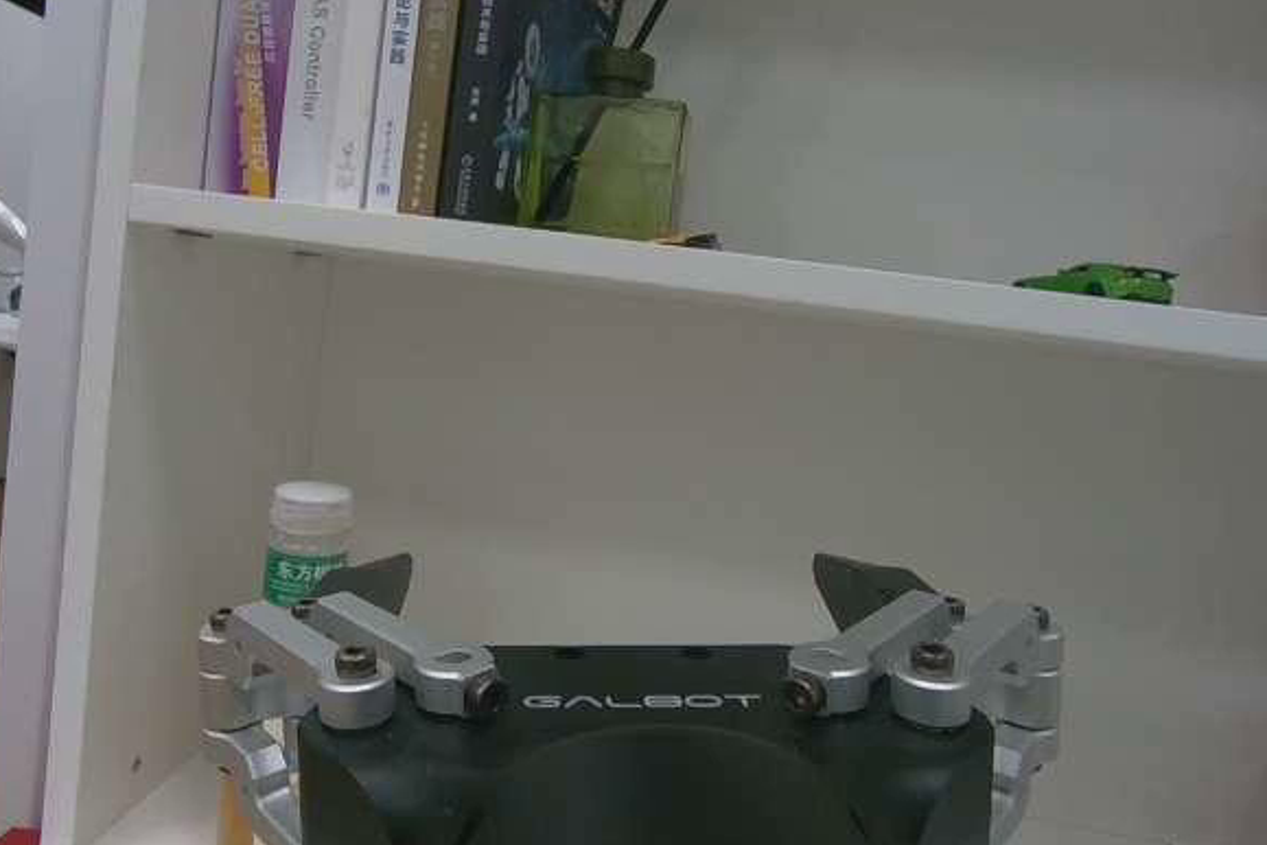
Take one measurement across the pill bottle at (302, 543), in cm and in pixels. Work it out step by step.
True size ≈ 3.8 cm
Endpoints: (270, 541), (346, 547)
Size in the image = √((346 - 270)² + (547 - 541)²) = 76 px
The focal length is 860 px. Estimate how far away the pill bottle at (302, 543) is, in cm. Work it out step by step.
Distance from the camera = focal length · true size / size in the image = 860 · 3.8 / 76 = 43.0 cm
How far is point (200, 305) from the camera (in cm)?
48.4
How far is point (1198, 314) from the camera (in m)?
0.34
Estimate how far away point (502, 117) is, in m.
0.45
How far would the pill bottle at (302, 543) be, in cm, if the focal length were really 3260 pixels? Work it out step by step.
Distance from the camera = focal length · true size / size in the image = 3260 · 3.8 / 76 = 163.0 cm
